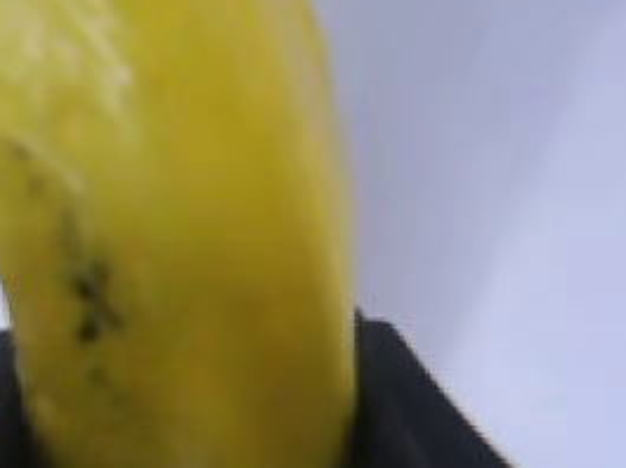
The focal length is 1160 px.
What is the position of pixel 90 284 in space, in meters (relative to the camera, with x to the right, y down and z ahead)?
(-0.017, 0.004, 0.088)

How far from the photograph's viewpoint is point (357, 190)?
17.1cm

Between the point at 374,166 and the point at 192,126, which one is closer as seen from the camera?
the point at 192,126

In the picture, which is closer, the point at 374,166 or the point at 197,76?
the point at 197,76

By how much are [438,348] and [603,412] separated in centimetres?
2.7

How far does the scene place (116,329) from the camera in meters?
0.089

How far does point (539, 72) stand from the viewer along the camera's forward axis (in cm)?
16.7

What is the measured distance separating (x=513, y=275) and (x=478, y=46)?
3.5 cm

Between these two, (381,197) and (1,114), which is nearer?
(1,114)

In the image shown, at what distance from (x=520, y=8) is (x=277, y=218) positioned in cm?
8.4

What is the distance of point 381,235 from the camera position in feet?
0.570

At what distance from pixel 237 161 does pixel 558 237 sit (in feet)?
0.316

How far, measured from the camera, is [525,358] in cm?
18.1

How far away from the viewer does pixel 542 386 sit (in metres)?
0.183

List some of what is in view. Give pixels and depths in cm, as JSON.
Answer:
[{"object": "yellow banana", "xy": [119, 178], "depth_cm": 8.5}]

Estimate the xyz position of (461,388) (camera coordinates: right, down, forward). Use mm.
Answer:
(22, 23, 183)

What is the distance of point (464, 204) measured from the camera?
0.567 ft

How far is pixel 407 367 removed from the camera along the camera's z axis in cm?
10.8
